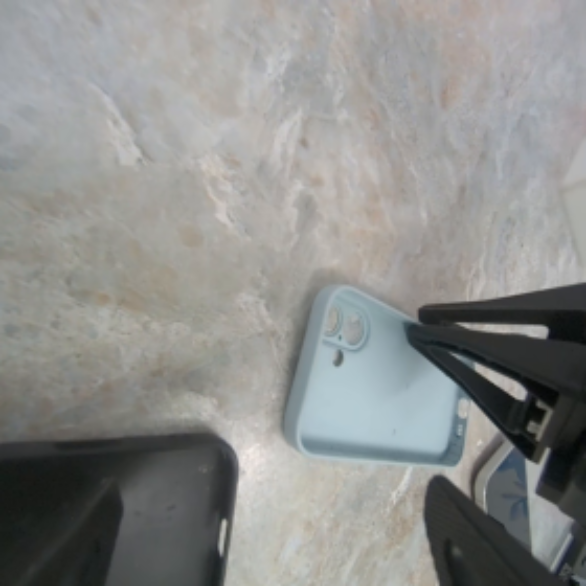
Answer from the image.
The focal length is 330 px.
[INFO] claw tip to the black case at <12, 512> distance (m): 0.07
